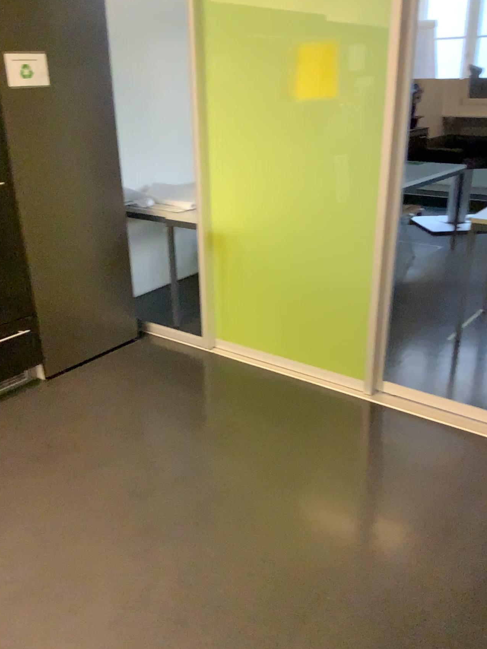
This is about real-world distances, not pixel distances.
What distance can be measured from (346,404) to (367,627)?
1.30m

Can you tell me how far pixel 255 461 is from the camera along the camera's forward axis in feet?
8.21

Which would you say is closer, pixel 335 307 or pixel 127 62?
pixel 335 307

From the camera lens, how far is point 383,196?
8.65 feet

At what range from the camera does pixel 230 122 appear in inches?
118

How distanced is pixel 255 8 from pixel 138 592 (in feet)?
7.98

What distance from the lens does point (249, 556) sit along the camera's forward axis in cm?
200

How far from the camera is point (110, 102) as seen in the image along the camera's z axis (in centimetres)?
319

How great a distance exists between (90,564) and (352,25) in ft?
7.49

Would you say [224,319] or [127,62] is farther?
[127,62]

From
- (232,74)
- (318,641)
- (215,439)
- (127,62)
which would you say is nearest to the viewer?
(318,641)

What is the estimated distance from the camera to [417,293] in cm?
434

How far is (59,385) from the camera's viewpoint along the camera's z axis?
3.17 m

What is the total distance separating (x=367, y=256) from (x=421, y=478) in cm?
100

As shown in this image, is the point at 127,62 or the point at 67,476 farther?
the point at 127,62

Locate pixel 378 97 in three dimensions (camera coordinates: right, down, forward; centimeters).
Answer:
(56, -94, 251)

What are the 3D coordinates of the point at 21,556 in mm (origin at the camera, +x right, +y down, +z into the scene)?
(-738, 772, 2001)

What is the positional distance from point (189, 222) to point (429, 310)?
1.70m

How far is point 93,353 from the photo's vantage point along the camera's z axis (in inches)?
137

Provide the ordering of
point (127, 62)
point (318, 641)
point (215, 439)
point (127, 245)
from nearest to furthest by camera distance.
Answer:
point (318, 641)
point (215, 439)
point (127, 245)
point (127, 62)

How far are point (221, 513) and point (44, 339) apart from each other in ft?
4.94

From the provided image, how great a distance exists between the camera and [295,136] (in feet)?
9.22

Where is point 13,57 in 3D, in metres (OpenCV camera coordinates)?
(-1.02, -1.19, 2.69)
